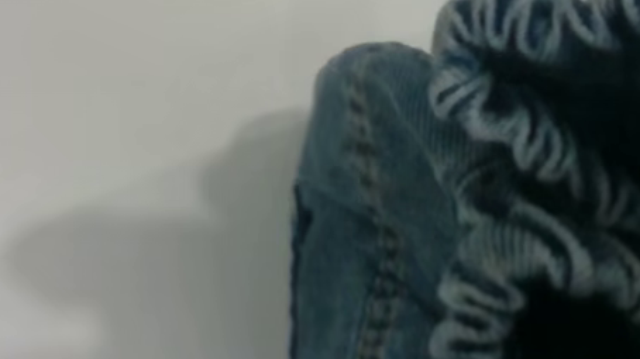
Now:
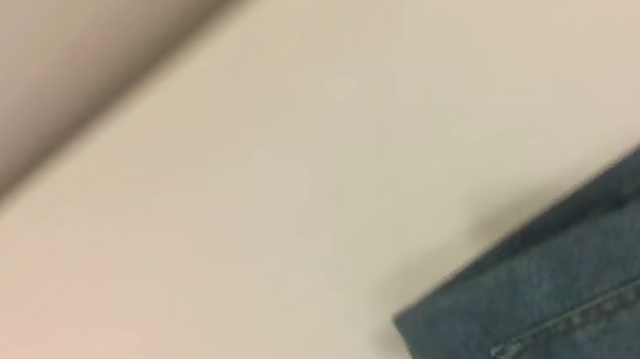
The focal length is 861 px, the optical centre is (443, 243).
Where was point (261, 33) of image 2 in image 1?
out of view
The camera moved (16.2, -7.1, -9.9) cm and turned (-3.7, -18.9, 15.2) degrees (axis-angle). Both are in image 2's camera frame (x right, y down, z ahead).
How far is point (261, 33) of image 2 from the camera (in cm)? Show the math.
Match in image 1: out of view, so can't triangulate
Estimated depth ~ 38.9 cm
